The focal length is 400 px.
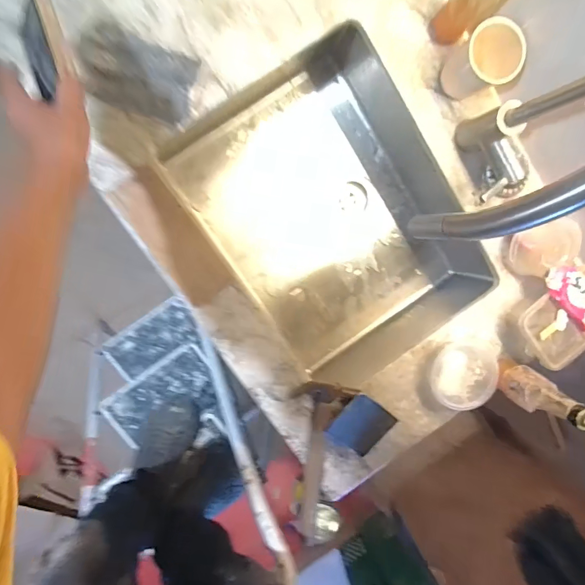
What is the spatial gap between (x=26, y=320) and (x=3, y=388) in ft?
0.187

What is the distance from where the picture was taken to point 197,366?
109.4 cm

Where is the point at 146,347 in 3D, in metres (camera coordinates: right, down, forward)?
(-0.476, 0.179, 1.327)

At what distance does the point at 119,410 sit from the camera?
1.099 m

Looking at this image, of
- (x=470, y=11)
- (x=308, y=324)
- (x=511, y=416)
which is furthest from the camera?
(x=511, y=416)

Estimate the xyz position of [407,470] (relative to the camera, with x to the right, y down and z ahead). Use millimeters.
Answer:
(545, 845, 1898)

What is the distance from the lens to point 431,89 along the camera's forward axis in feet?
2.076

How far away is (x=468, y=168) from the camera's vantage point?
0.660 meters

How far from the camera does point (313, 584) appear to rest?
1787 millimetres

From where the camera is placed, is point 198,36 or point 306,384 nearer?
point 198,36

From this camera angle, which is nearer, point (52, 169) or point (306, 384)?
point (52, 169)

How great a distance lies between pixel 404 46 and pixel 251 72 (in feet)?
0.791

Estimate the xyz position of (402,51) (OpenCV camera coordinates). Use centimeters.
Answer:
(17.0, -37.4, 61.6)

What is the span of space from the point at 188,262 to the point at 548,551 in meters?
1.229

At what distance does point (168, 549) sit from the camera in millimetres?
706

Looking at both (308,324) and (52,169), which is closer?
(52,169)

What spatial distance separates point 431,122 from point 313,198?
1.946 feet

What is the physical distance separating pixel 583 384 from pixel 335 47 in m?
1.067

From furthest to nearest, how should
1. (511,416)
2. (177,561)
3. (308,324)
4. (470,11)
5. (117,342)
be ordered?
(511,416), (117,342), (308,324), (177,561), (470,11)

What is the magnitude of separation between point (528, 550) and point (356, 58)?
4.638 ft

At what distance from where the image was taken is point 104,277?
1.541 metres

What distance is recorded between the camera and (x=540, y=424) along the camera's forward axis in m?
1.533

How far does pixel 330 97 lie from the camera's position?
3.592ft
